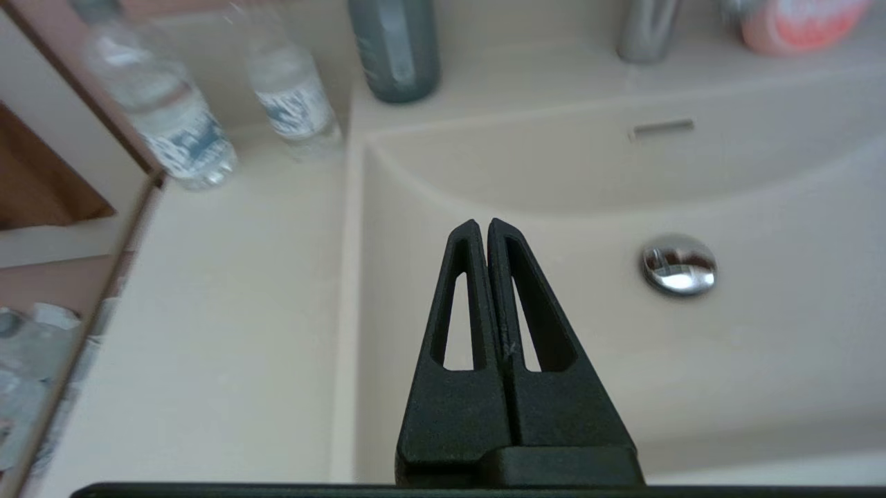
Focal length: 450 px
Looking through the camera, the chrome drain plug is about 17 inches away.
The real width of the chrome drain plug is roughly 3 inches.
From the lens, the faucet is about 17 inches away.
